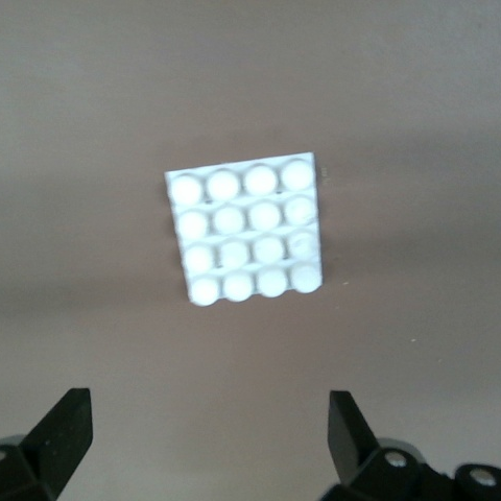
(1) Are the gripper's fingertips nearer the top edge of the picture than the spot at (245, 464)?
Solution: Yes.
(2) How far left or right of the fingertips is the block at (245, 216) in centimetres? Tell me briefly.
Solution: Roughly 1.8cm to the right for the block at (245, 216).
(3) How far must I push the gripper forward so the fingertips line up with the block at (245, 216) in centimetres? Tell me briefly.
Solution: The block at (245, 216) is 21.4cm ahead.
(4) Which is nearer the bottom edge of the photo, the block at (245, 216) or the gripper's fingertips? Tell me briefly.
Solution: The gripper's fingertips are closer to the bottom edge than the block at (245, 216).
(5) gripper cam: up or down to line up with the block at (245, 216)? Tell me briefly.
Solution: Up, in its own frame.
